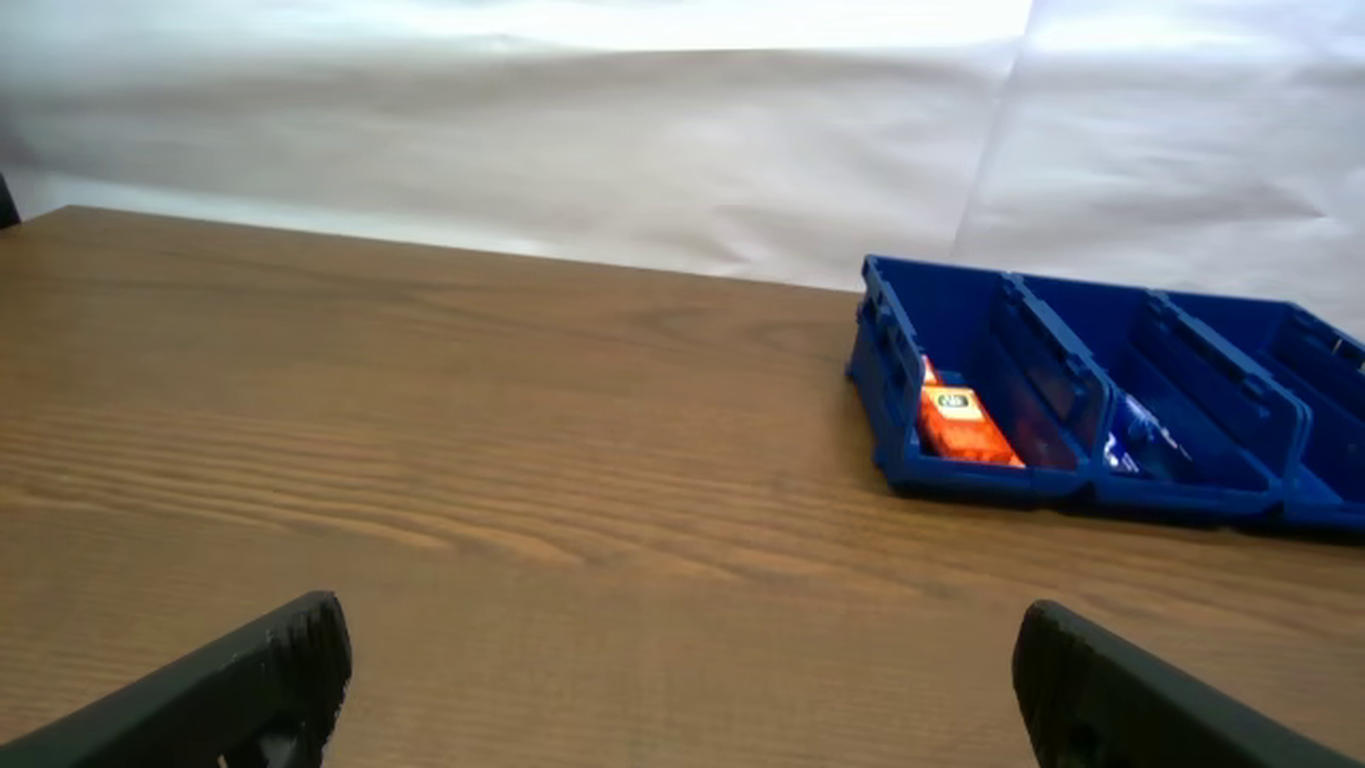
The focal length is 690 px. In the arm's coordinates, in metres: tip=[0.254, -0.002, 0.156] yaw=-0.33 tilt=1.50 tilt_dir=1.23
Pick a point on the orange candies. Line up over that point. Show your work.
Orange candies: pixel (965, 423)
Where the gripper would land: below the picture
Offset right in the picture ≈ 0.163 m
Offset up in the picture ≈ 0.267 m
Picture right, in the arm's axes = (cos(yaw), sin(yaw)) = (cos(-0.33), sin(-0.33)) = (0.946, -0.324)
Picture up, in the arm's axes = (-sin(yaw), cos(yaw)) = (0.324, 0.946)
Move = offset right × picture right + offset up × picture up = 0.163 × (0.946, -0.324) + 0.267 × (0.324, 0.946) = (0.241, 0.200) m
New position = tip + move = (0.254, -0.002) + (0.241, 0.200) = (0.495, 0.198) m
Length of the move = √(0.241² + 0.200²) = 0.313 m
Lined up before the move (within 0.02 m)? 0.313 ≥ 0.02, so no
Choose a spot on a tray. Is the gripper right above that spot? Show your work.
Tray: pixel (962, 481)
Where the gripper would land: below the picture
Offset right in the picture ≈ 0.156 m
Offset up in the picture ≈ 0.232 m
Picture right, in the arm's axes = (cos(yaw), sin(yaw)) = (cos(-0.33), sin(-0.33)) = (0.946, -0.324)
Picture up, in the arm's axes = (-sin(yaw), cos(yaw)) = (0.324, 0.946)
Move = offset right × picture right + offset up × picture up = 0.156 × (0.946, -0.324) + 0.232 × (0.324, 0.946) = (0.223, 0.169) m
New position = tip + move = (0.254, -0.002) + (0.223, 0.169) = (0.477, 0.167) m
Length of the move = √(0.223² + 0.169²) = 0.280 m
Lined up (within 0.02 m)? 0.280 ≥ 0.02, so no
